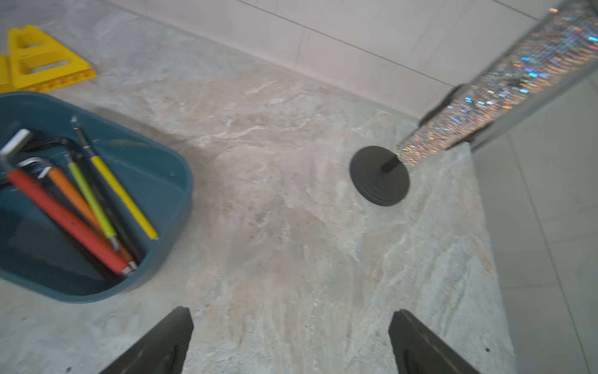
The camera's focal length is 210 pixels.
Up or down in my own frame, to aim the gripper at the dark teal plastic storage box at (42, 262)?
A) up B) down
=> B
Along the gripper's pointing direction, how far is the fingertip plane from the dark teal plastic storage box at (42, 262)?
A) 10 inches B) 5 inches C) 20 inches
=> B
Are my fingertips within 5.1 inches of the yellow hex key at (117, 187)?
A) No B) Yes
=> A
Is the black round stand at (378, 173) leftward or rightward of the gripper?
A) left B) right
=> B
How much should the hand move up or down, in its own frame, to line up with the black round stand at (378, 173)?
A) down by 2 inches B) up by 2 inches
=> A
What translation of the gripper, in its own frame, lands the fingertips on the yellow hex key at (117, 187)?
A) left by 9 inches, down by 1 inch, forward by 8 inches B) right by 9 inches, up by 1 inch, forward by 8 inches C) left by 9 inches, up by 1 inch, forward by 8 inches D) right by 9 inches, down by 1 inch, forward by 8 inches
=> A
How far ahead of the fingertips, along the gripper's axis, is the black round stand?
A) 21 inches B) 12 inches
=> B
